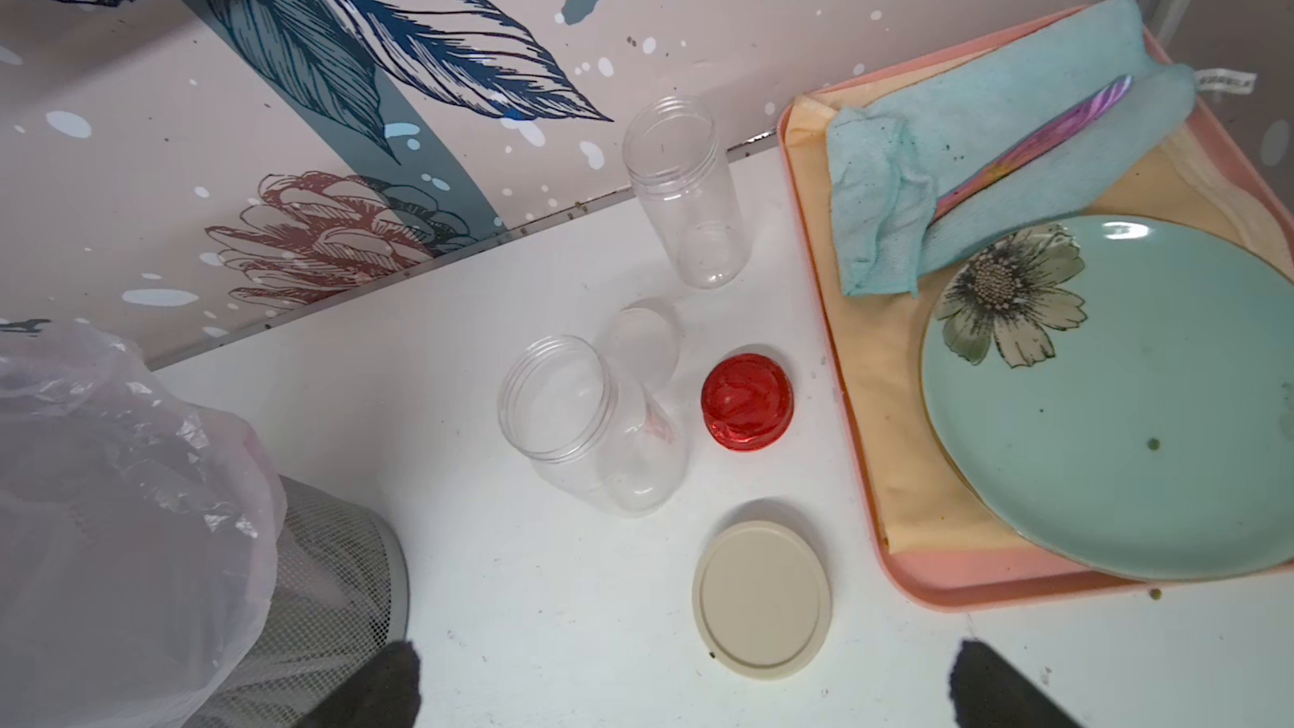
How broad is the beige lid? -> 80 mm
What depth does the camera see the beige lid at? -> 315 mm
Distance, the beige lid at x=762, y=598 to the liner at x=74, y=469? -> 314 mm
